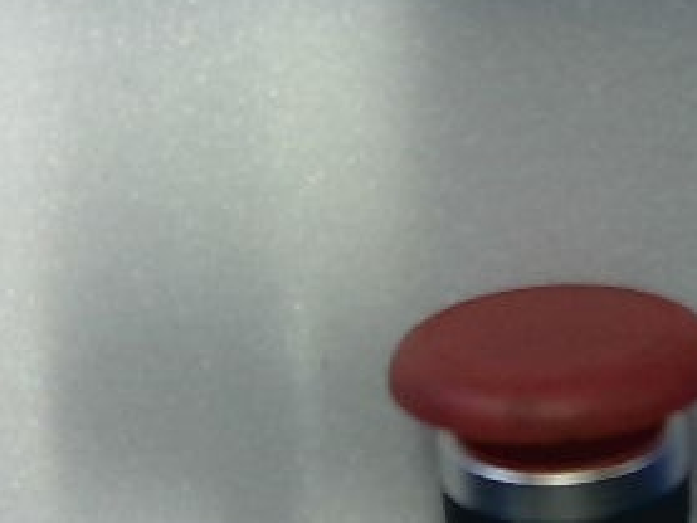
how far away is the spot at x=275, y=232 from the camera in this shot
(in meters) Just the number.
0.158
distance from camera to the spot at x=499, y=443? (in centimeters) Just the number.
12.8
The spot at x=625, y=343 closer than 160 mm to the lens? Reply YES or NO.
YES
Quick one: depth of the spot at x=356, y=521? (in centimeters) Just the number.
16.5
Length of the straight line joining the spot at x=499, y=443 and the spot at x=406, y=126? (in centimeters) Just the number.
4.6
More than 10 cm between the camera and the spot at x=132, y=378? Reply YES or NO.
YES
